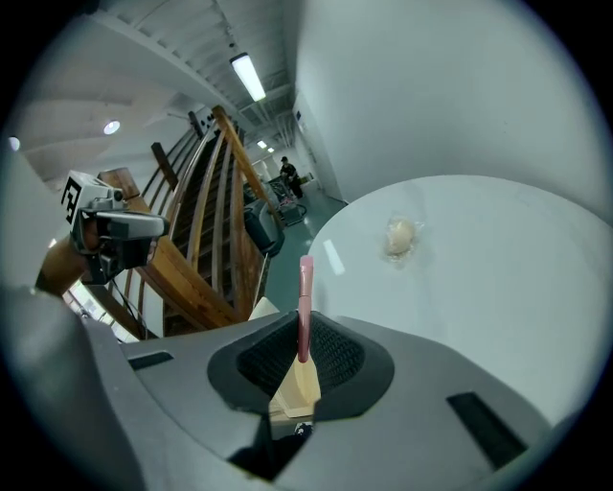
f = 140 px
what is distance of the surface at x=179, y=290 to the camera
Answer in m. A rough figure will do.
0.46 m
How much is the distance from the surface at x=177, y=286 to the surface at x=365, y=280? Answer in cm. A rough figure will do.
67 cm
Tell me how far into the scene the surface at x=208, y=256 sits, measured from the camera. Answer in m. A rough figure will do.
1.27 m
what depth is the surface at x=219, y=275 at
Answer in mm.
799 mm
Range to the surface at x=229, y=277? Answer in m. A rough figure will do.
1.15 m
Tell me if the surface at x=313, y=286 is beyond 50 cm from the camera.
nope
